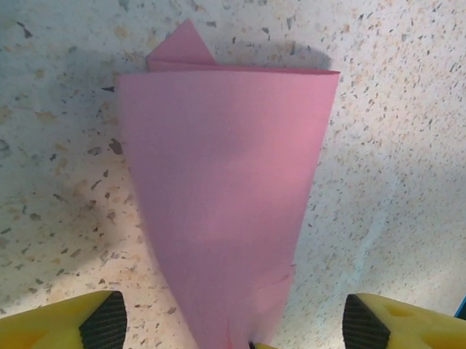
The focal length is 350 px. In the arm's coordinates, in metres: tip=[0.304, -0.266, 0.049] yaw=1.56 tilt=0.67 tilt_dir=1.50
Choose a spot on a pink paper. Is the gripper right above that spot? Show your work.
Pink paper: pixel (222, 140)
Where the gripper would land: (169, 240)
Gap right in the picture ≈ 0.022 m
Gap up in the picture ≈ 0.032 m
Picture right, in the arm's axes = (cos(yaw), sin(yaw)) = (cos(1.56), sin(1.56)) = (0.011, 1.000)
Picture up, in the arm's axes = (-sin(yaw), cos(yaw)) = (-1.000, 0.011)
Move = gap right * picture right + gap up * picture up = 0.022 * (0.011, 1.000) + 0.032 * (-1.000, 0.011) = (-0.032, 0.022) m
Target = tip + move = (0.304, -0.266) + (-0.032, 0.022) = (0.272, -0.244) m
Length of the move = sqrt((-0.032)^2 + 0.022^2) = 0.039 m
Lined up (within 0.02 m)? 0.039 >= 0.02, so no
